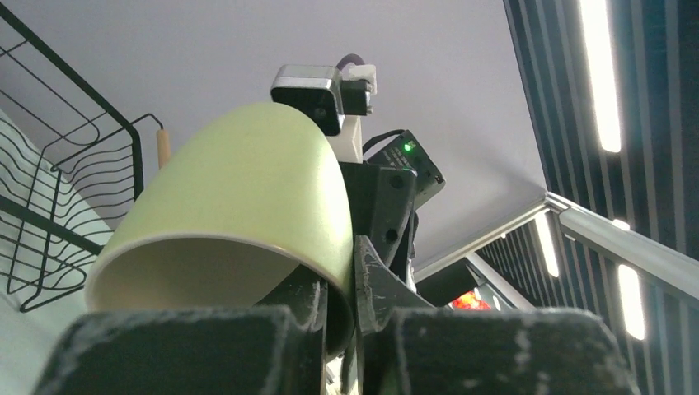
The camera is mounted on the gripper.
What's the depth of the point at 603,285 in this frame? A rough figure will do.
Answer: 288 centimetres
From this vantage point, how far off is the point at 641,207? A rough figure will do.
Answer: 214 centimetres
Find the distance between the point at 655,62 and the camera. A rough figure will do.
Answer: 165 centimetres
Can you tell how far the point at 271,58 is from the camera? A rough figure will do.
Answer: 68 centimetres
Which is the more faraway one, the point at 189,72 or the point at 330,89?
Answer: the point at 189,72
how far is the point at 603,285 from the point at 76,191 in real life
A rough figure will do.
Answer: 349 centimetres
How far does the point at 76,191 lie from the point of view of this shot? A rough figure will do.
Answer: 65 centimetres
